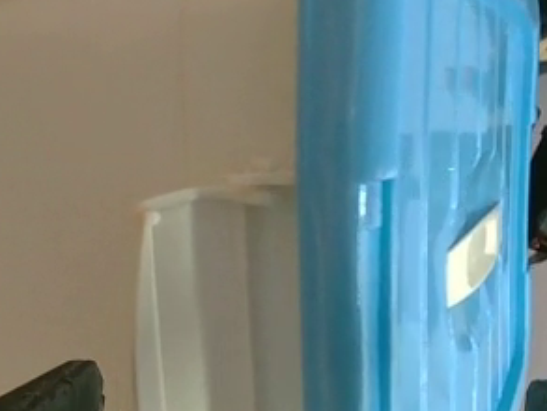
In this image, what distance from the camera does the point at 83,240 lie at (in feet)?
0.660

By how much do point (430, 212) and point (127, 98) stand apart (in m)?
0.082

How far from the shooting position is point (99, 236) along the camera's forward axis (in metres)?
0.198

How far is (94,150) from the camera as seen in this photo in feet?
0.646

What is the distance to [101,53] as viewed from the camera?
19.7cm

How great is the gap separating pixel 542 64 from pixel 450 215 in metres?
0.593

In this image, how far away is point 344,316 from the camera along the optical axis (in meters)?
0.148

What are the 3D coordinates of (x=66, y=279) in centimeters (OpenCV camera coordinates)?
(-5.8, 2.1, 20.6)

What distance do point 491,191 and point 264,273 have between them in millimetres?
167

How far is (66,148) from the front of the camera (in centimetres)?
20.2

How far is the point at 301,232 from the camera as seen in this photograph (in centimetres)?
15.1

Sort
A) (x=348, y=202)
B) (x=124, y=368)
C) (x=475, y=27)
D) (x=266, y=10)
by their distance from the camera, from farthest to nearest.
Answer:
(x=475, y=27) → (x=124, y=368) → (x=266, y=10) → (x=348, y=202)

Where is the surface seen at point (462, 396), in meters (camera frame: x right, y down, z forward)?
(0.070, 0.071, 0.262)

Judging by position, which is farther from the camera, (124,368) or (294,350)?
(124,368)

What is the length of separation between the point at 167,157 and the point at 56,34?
5.2 centimetres

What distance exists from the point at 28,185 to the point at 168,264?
0.064 metres

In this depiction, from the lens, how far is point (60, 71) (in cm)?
20.3

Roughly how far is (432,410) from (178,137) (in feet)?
0.362

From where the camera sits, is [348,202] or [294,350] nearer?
[348,202]

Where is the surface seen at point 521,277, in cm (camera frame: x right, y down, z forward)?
(15.0, 4.3, 43.2)

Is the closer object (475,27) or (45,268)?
(45,268)

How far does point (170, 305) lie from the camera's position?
167 mm

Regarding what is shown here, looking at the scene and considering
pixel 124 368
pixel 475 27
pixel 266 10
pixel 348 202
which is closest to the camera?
pixel 348 202
